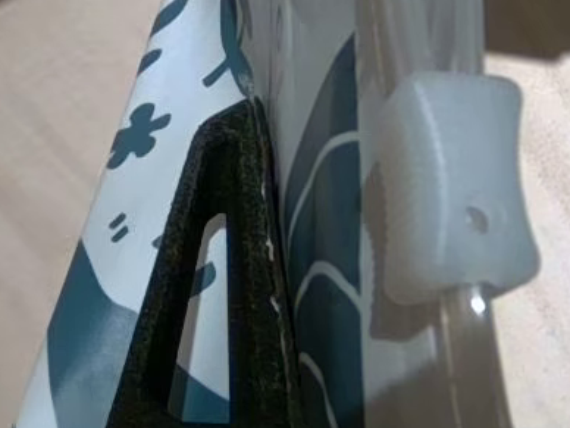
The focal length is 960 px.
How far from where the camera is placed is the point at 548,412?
219 mm

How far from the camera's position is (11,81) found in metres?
0.252

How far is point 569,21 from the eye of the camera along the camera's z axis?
25.6 centimetres

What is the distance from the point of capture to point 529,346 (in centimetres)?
22.4
